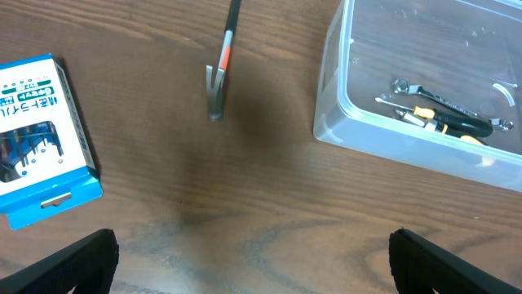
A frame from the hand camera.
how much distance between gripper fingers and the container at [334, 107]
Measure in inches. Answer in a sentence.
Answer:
The container at [334, 107] is located 6.4 in from the end effector's fingertips.
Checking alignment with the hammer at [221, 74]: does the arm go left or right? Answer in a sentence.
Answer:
To bring the tool in line with the hammer at [221, 74], nudge it left.
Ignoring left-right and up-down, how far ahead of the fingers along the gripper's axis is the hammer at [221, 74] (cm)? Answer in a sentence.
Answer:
The along-axis distance from the fingertips to the hammer at [221, 74] works out to 18.5 cm.
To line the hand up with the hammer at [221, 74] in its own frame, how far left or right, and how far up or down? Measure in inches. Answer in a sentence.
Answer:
The in-plane displacement from the gripper axis to the hammer at [221, 74] amounts to 1.5 in to the left and 0.9 in up.
